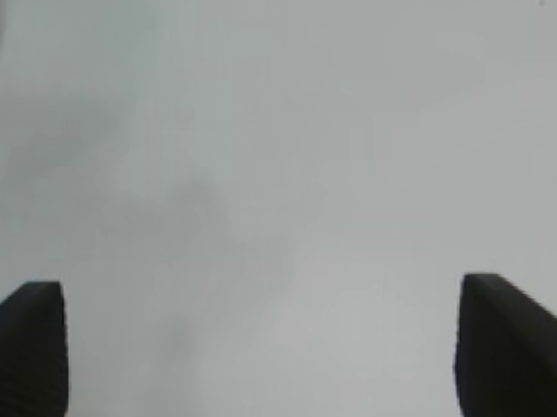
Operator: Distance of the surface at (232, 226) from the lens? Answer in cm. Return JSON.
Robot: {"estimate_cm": 34}
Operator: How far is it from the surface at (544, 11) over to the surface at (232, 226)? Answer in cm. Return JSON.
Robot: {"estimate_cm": 22}
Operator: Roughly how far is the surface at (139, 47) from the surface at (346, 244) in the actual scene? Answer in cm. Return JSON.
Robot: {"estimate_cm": 16}
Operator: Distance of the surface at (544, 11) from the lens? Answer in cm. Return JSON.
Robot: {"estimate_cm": 43}
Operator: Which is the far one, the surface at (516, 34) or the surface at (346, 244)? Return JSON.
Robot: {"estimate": "surface at (516, 34)"}
